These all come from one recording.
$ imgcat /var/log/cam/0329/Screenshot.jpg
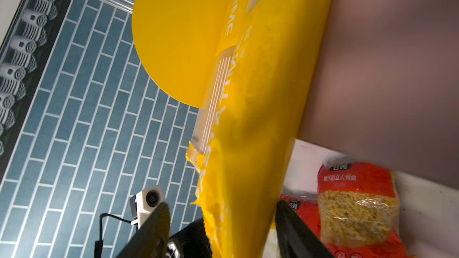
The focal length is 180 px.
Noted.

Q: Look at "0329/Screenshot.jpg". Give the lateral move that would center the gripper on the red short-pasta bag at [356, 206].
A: Probably 287 mm to the right.
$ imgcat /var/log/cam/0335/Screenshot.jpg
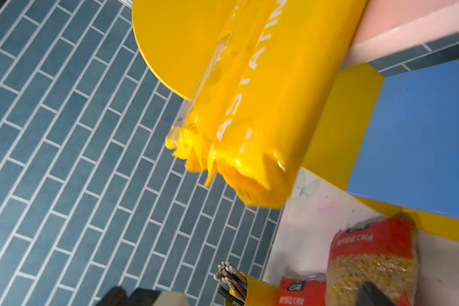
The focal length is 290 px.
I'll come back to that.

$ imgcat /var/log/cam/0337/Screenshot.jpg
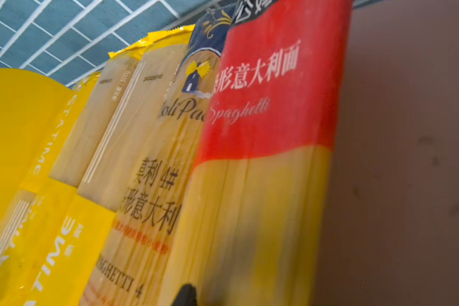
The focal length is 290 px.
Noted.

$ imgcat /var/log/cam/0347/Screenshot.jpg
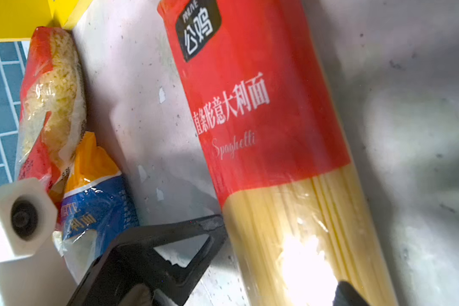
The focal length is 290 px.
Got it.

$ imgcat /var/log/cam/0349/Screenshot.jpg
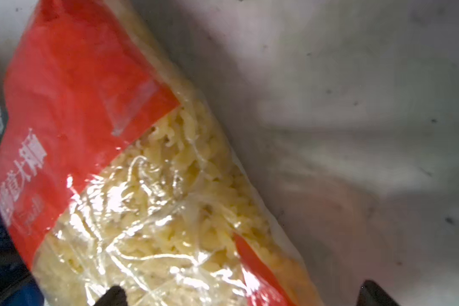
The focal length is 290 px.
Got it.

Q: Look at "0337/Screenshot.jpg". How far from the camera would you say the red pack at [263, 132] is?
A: Estimated at 93 mm.
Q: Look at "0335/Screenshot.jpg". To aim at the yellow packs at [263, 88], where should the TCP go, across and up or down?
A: 16 mm to the right and 40 mm up in the gripper's frame.
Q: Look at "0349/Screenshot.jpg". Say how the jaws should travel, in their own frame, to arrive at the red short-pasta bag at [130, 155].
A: 39 mm to the left, 30 mm up and 34 mm forward, relative to the hand.
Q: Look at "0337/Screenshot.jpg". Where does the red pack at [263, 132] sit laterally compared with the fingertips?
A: Something like 10 mm to the right.
